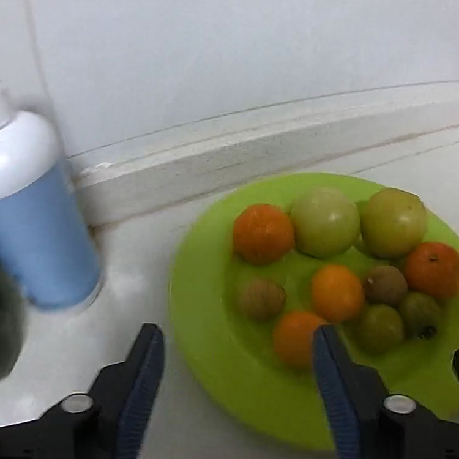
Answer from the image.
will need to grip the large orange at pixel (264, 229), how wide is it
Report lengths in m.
approximately 0.041 m
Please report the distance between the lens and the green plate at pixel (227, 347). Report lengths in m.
approximately 0.209 m
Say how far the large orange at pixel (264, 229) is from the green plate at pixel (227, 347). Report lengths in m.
approximately 0.079 m
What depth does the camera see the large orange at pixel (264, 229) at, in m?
approximately 0.242 m
